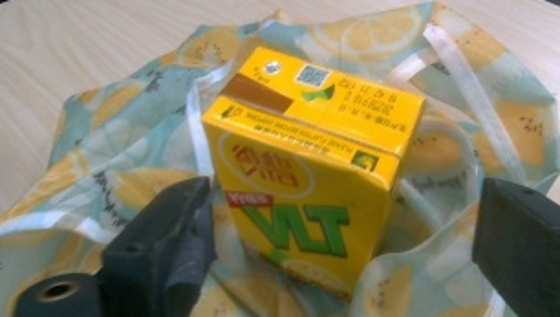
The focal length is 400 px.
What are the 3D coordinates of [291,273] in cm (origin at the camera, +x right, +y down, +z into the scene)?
(0.6, 5.3, 18.1)

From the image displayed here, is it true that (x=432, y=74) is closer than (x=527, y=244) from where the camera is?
No

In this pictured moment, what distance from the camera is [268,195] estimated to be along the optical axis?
0.142 m

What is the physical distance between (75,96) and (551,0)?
1.855 m

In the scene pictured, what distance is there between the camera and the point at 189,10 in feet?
1.163

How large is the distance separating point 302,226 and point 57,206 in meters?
0.099

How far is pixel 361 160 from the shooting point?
115 mm

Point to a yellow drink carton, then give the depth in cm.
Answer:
(313, 162), 11.8 cm

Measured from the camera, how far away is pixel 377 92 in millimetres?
130

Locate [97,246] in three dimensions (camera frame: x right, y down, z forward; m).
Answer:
(-0.074, 0.036, 0.166)

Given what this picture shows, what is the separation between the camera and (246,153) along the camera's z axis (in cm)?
13.0

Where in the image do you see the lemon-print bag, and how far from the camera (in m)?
(101, 193), 0.161 m

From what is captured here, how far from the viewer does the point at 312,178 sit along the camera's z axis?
0.124m

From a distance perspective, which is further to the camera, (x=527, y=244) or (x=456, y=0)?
(x=456, y=0)

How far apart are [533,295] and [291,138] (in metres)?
0.074

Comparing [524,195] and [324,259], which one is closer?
[524,195]

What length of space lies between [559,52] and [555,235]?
0.318 m

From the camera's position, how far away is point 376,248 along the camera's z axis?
0.140m

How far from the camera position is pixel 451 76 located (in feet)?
0.527
